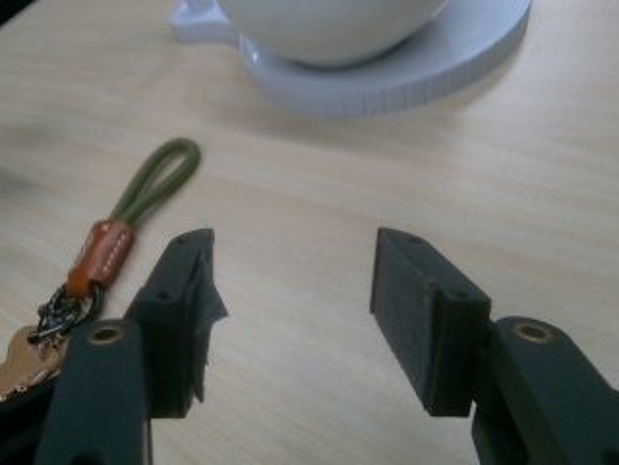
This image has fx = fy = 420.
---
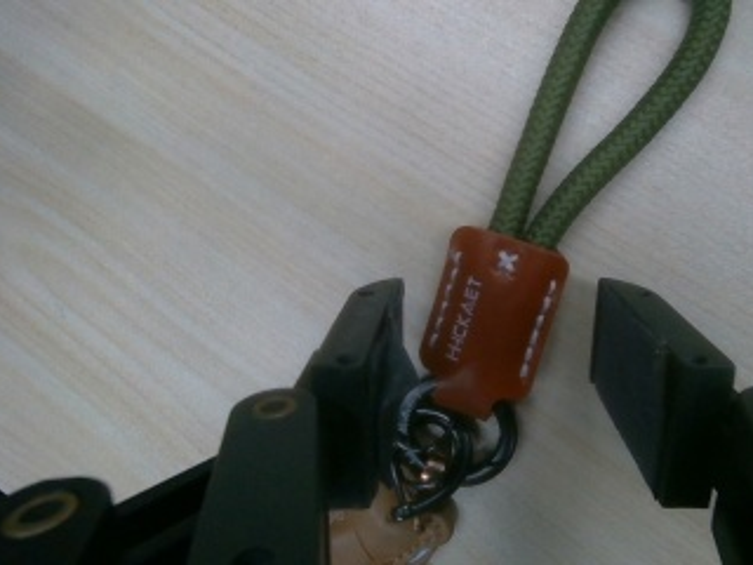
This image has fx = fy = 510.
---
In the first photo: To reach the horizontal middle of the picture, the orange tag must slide right.
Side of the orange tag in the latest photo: right.
